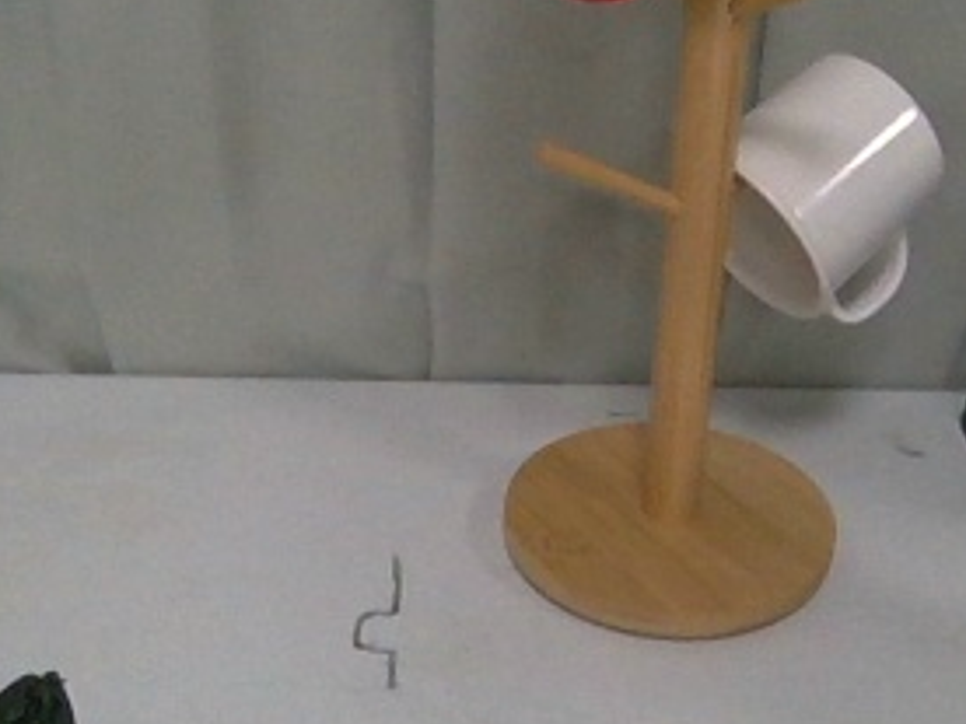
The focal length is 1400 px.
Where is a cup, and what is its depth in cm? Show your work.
Pixel: (838, 162)
Opposite edges: (782, 308), (873, 69)
Size in pixels = sqrt((873 - 782)**2 + (308 - 69)**2) = 256 px
Real size ~ 8.9 cm
Distance from the camera = focal length * real size / size in pixels = 1400 * 8.9 / 256 = 48.7 cm
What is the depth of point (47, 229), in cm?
59.0
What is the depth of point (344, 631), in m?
0.50
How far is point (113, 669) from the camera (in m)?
0.48
